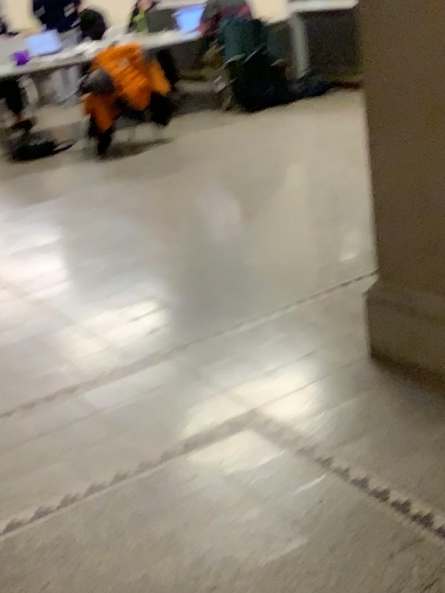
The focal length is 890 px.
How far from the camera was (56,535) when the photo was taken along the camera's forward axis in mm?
2353

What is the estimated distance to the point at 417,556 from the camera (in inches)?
80.3

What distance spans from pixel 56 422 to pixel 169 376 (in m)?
0.44

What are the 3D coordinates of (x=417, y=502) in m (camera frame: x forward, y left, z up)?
(2.25, -0.50, -0.53)

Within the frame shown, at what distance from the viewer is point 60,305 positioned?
409cm

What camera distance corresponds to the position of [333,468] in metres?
2.46

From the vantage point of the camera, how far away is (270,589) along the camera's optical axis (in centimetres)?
201

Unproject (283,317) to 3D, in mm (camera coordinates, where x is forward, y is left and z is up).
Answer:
(3536, -241, -87)

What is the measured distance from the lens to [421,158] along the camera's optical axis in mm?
2730

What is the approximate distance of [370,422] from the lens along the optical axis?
2.66 m

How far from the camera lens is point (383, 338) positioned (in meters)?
3.05

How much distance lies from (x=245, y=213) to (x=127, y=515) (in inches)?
112

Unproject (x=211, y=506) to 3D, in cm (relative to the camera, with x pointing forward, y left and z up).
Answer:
(237, 3, -57)

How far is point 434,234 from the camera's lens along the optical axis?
277 centimetres
